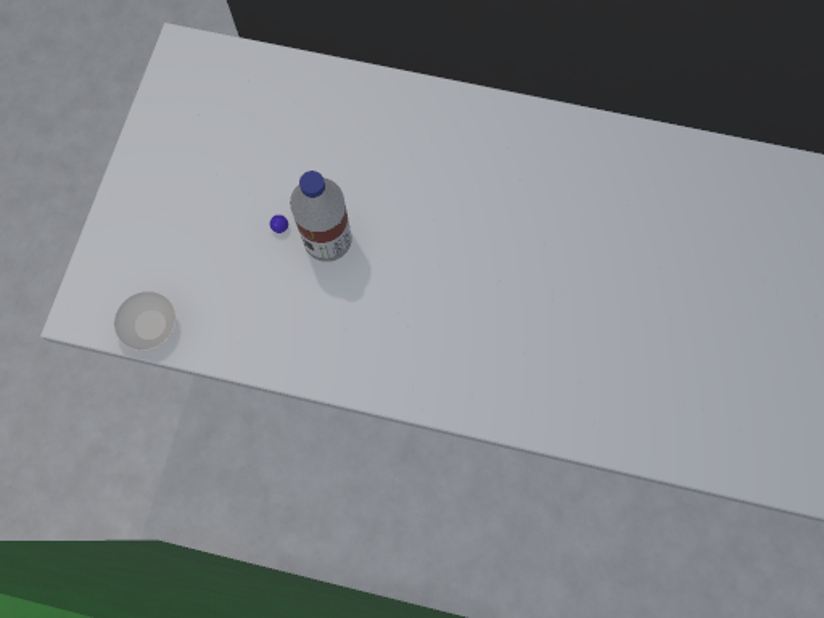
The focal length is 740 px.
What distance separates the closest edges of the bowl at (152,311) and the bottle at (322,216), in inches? 7.7
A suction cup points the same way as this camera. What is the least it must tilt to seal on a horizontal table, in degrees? 17
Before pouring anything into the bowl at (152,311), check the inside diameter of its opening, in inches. 3.2
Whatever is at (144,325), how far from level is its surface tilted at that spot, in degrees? 2
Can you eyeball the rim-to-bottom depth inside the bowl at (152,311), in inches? 0.9
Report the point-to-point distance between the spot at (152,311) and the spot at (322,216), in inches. 11.6
